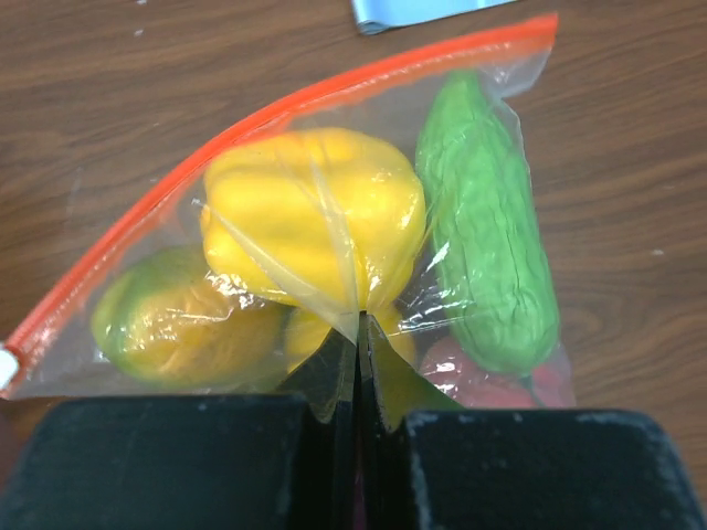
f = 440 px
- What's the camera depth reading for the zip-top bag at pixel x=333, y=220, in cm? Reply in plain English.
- Roughly 15.1 centimetres.
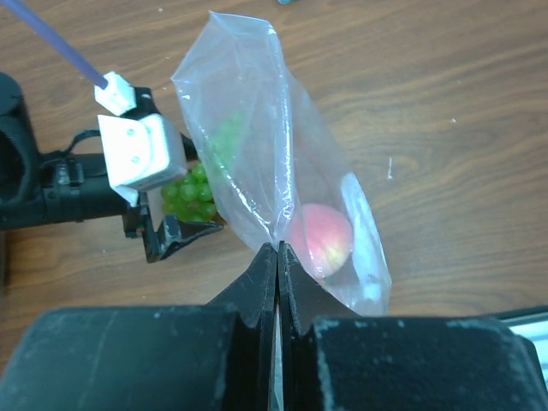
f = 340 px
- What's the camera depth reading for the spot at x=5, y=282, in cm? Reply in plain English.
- Roughly 45.3 centimetres.
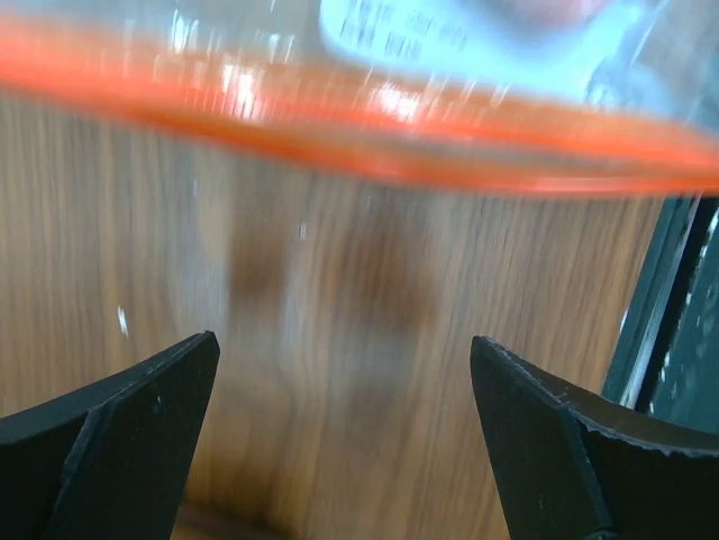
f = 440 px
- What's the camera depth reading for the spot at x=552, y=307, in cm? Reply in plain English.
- Roughly 20.1 centimetres.
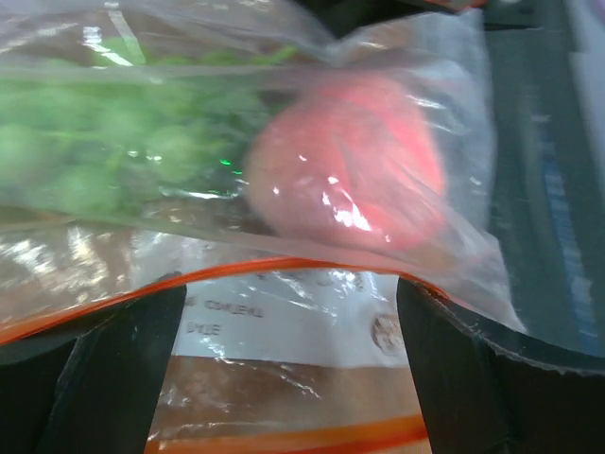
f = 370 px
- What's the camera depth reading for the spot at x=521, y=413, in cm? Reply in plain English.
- Roughly 6.3 centimetres.
